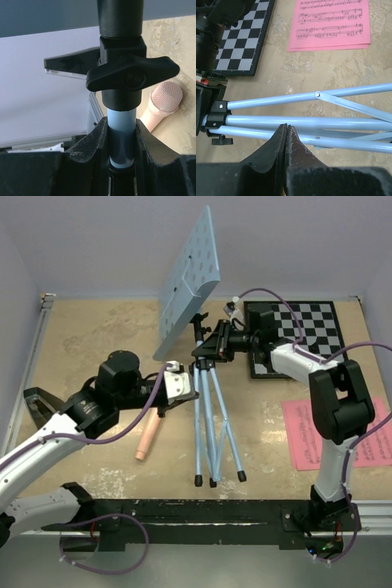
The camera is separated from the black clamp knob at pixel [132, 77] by three inches.
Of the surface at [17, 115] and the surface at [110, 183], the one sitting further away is the surface at [17, 115].
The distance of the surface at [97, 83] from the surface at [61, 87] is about twenty-eight inches.
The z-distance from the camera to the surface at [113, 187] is five inches.
